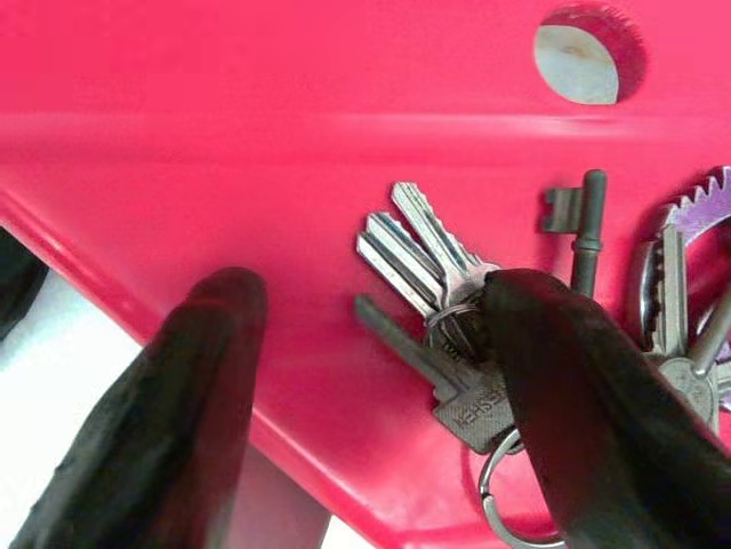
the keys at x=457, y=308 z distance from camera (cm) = 10.8
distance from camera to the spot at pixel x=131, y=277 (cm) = 9.8
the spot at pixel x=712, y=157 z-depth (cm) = 12.0
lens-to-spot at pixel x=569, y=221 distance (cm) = 11.9
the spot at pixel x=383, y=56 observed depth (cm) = 12.5
